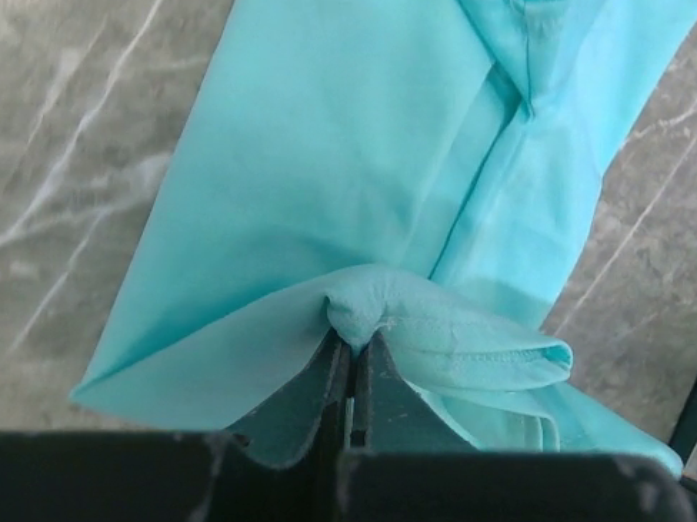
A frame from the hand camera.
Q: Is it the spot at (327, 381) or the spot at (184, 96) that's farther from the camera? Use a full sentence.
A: Checking the spot at (327, 381) against the spot at (184, 96), the farther from the camera turns out to be the spot at (184, 96).
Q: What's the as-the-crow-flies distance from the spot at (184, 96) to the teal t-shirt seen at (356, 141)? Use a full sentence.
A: Measured point to point, the spot at (184, 96) and the teal t-shirt seen at (356, 141) are 0.071 m apart.
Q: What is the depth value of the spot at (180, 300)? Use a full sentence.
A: The distance from the camera to the spot at (180, 300) is 0.225 m.
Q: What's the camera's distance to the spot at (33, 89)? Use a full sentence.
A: From the viewpoint of this photo, the spot at (33, 89) is 0.187 m away.
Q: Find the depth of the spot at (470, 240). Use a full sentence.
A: The depth of the spot at (470, 240) is 0.278 m.
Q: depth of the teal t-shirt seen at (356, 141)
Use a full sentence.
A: From the viewpoint of this photo, the teal t-shirt seen at (356, 141) is 0.239 m away.
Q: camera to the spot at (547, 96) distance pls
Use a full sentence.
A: The spot at (547, 96) is at a depth of 0.250 m.
